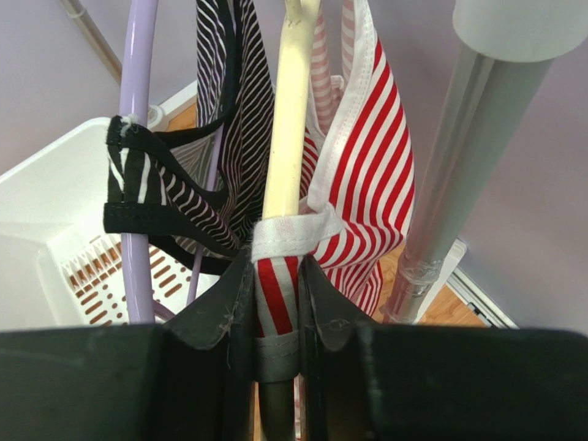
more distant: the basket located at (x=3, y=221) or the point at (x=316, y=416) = the basket located at (x=3, y=221)
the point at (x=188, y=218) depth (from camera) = 20 centimeters
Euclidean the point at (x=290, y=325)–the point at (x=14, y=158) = 76 centimeters
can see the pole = yes
